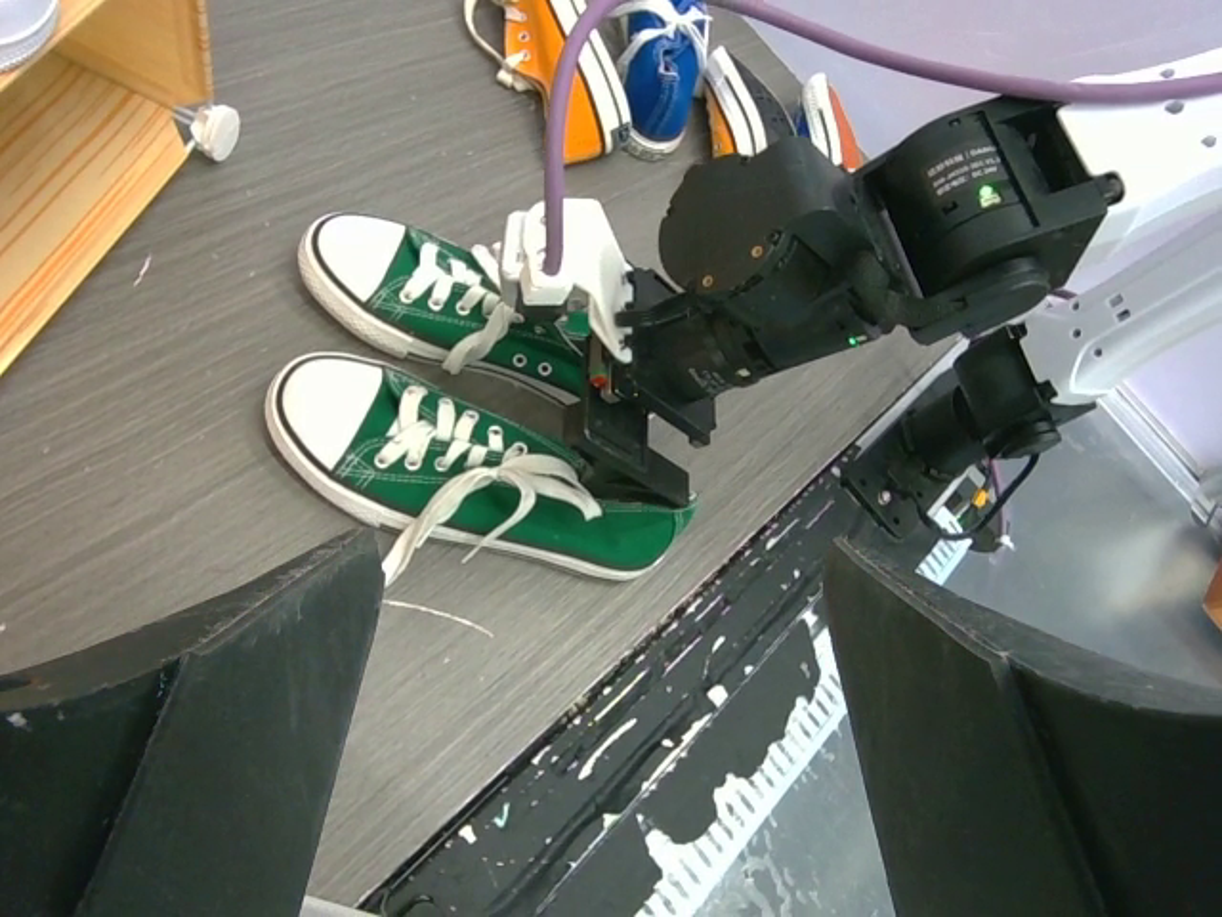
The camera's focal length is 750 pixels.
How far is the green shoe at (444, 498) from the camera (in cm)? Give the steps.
Actual span ≈ 23.6 cm
Endpoints: (265, 417), (623, 580)
Span in the image = √((623 − 265)² + (580 − 417)²) = 393 px
Distance = focal length × actual span ÷ span in the image = 750 × 23.6 ÷ 393 = 45.0 cm
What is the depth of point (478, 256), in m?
0.500
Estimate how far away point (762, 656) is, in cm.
51.3
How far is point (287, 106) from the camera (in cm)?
54.6
